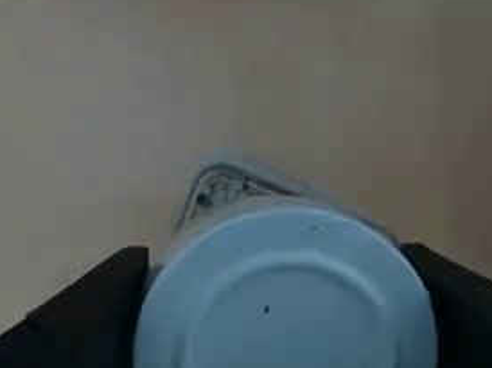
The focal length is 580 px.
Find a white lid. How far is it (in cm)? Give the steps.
Position in the image: (288, 340)
Edges: (135, 343), (435, 343)
Apparent span = 435 - 135 = 300 px
Physical span: about 4.3 cm
Distance from the camera = focal length * physical span / apparent span = 580 * 4.3 / 300 = 8.3 cm
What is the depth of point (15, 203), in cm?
26.1
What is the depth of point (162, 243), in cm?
25.9
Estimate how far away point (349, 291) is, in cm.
8.1
